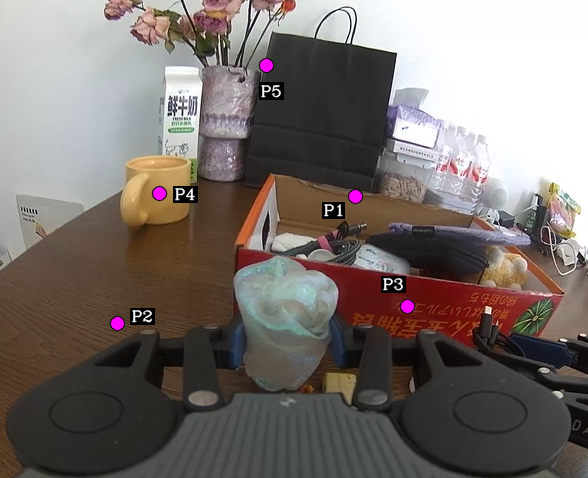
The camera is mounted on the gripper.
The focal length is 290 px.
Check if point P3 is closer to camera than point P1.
yes
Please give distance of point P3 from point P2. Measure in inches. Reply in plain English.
I'd say 8.8 in.
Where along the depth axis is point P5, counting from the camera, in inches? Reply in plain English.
The depth is 19.2 in.
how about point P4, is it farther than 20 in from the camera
no
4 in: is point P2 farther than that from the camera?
yes
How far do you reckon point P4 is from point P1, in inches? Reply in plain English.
Looks like 10.4 in.
